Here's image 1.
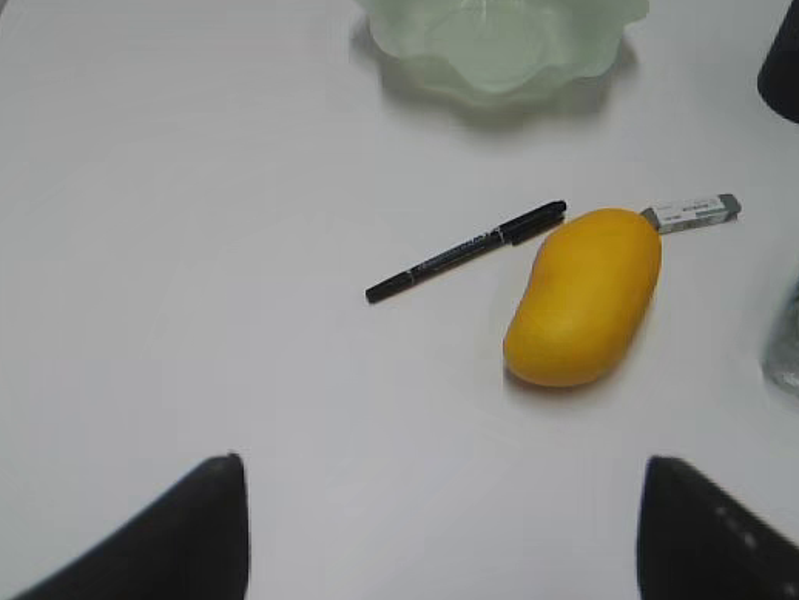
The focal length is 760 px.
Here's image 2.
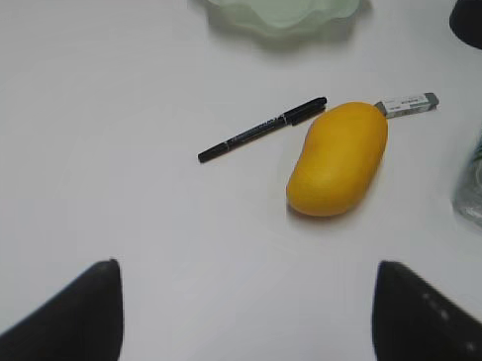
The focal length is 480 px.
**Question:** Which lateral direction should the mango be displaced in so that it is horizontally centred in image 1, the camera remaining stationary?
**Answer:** left

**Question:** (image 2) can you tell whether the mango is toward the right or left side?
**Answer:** right

